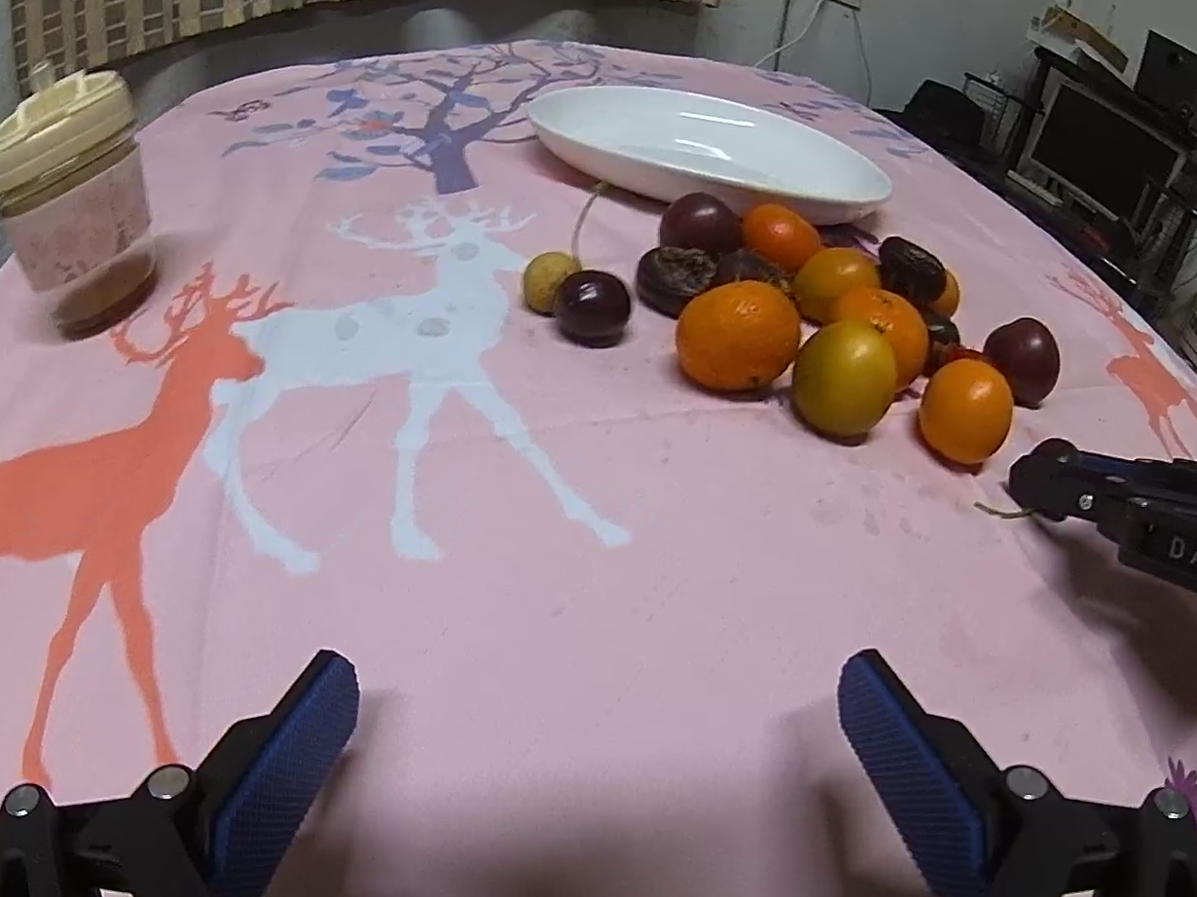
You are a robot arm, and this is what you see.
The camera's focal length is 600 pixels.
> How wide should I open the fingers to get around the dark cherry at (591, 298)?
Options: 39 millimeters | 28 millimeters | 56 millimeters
28 millimeters
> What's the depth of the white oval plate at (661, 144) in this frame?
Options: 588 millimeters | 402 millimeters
402 millimeters
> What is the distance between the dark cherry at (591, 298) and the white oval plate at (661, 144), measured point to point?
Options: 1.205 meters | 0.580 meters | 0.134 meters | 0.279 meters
0.279 meters
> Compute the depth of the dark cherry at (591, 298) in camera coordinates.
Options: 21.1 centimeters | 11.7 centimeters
21.1 centimeters
